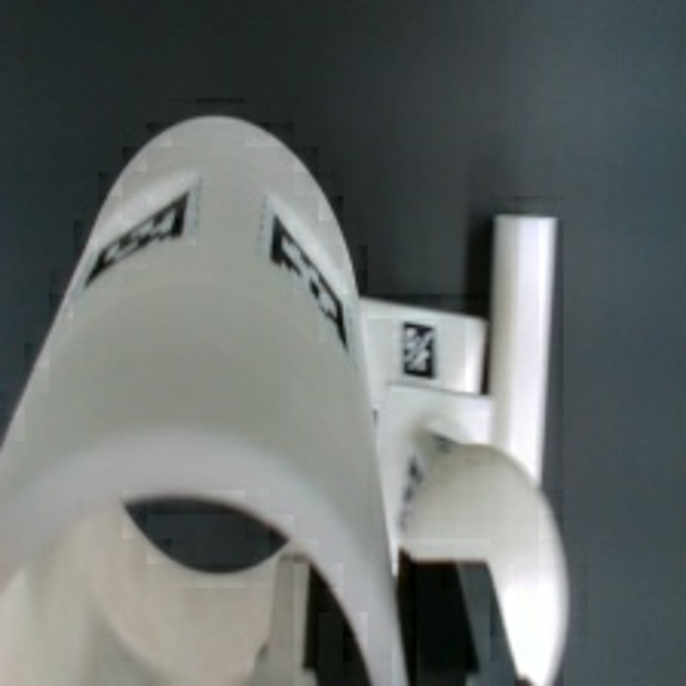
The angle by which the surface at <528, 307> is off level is 1 deg.
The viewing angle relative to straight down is 12 deg.
